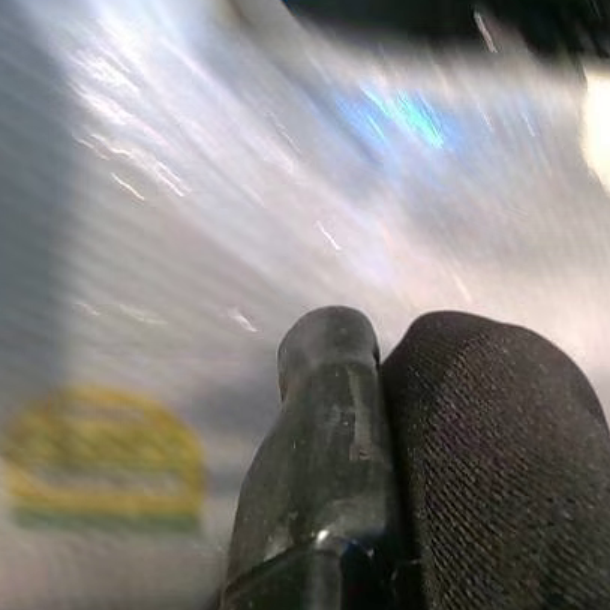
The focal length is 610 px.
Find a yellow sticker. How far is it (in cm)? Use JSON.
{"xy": [93, 456], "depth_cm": 24.1}
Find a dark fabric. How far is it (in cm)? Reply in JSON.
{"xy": [547, 534], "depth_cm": 5.6}
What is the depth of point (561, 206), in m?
0.239
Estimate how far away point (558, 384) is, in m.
0.072
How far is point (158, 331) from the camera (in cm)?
22.3
